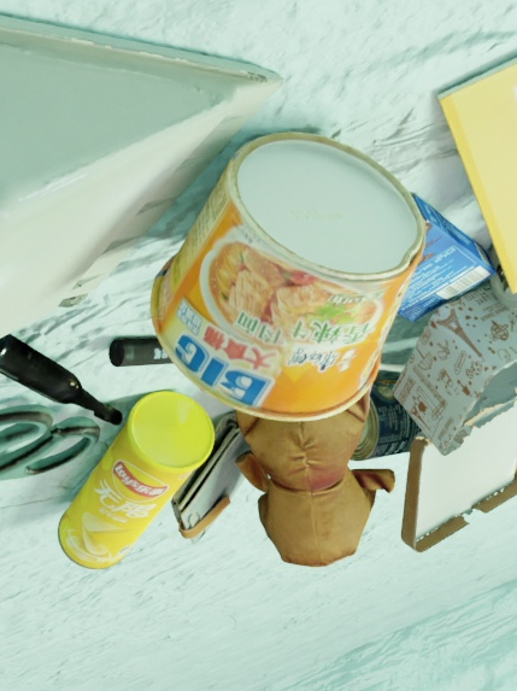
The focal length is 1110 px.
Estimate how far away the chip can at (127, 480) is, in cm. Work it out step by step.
Edges: (195, 401), (66, 555)
Real size across the view ≈ 17.2 cm
Size in the image = √((195 - 66)² + (555 - 401)²) = 201 px
Depth = focal length · real size / size in the image = 1110 · 17.2 / 201 = 95.0 cm
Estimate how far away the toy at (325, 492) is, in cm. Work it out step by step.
Edges: (318, 419), (318, 566)
Real size across the view ≈ 13.1 cm
Size in the image = 566 - 419 = 147 px
Depth = focal length · real size / size in the image = 1110 · 13.1 / 147 = 98.9 cm
